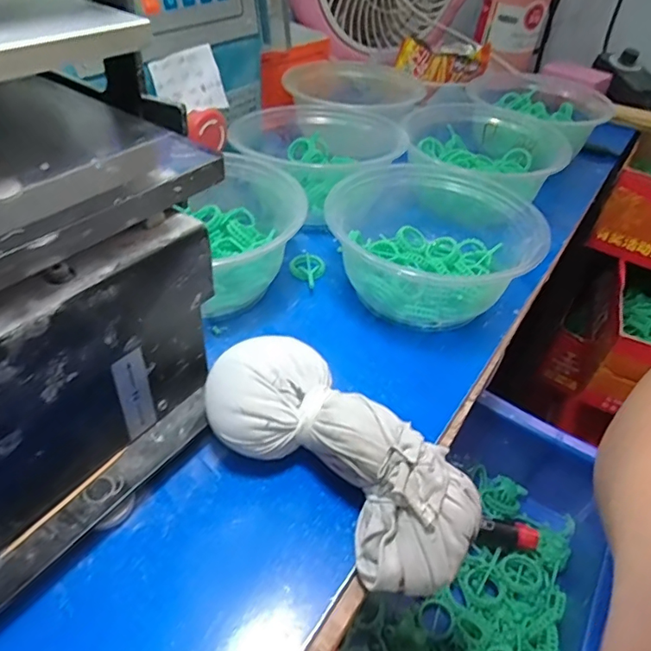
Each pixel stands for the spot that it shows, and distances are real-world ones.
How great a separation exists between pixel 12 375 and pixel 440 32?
0.602 metres

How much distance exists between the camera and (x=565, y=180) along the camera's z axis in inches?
19.35

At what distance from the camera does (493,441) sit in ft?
1.260

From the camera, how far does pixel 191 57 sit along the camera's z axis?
0.361m

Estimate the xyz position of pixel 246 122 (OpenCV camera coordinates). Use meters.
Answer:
(-0.068, -0.175, 0.442)

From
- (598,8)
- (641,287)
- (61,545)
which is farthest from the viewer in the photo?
(598,8)

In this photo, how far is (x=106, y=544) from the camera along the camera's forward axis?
0.221 meters

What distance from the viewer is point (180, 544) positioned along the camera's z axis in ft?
0.729

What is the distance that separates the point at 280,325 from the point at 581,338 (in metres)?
0.442

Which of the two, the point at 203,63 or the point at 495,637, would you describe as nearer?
the point at 495,637

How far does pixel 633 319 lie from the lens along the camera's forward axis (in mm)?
581

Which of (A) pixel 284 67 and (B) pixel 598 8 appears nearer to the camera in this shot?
(A) pixel 284 67

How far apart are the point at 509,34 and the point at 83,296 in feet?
2.113

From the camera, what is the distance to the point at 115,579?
21.0 centimetres

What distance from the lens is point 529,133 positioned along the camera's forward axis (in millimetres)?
441

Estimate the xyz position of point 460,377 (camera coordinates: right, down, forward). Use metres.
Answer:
(0.082, 0.032, 0.313)

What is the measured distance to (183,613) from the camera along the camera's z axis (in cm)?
20.3

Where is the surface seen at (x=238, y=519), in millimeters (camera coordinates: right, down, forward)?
(-39, 87, 232)

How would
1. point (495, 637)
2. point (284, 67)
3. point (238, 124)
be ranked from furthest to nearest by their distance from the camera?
point (284, 67), point (238, 124), point (495, 637)

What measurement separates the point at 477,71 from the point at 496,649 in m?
0.511

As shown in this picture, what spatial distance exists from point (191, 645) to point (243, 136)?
37.9 centimetres

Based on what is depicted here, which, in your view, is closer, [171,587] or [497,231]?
[171,587]

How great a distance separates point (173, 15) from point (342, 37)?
11.64 inches
